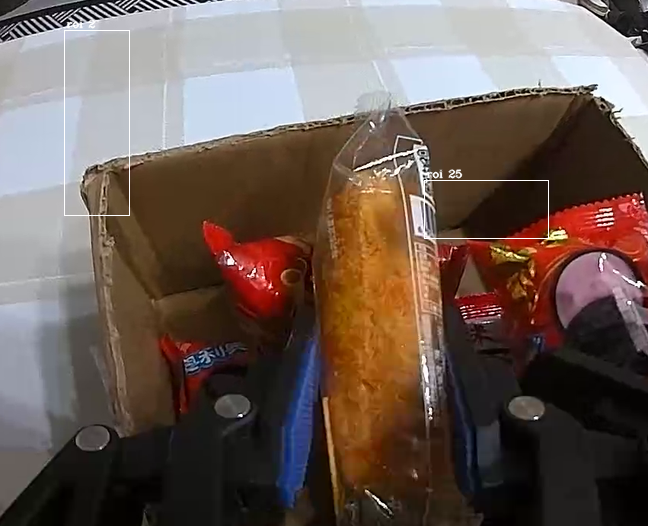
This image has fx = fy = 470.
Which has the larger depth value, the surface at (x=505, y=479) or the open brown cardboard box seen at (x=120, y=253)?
open brown cardboard box seen at (x=120, y=253)
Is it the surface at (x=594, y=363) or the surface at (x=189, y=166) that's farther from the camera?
surface at (x=189, y=166)
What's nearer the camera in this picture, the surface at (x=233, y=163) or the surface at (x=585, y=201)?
surface at (x=233, y=163)
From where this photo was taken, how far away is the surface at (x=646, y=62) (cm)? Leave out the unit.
35.3
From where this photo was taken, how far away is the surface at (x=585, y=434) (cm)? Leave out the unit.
6.4
